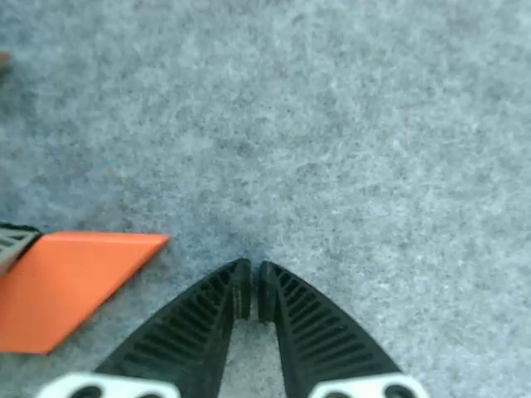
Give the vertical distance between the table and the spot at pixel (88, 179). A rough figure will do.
0 mm

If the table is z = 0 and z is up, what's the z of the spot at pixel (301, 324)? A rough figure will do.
26 mm

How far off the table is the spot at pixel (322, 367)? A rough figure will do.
38 mm

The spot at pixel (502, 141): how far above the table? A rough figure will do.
0 mm

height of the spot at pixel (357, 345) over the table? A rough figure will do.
32 mm

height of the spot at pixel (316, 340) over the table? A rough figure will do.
30 mm

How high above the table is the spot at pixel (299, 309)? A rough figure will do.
20 mm

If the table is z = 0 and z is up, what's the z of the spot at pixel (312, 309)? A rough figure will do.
20 mm

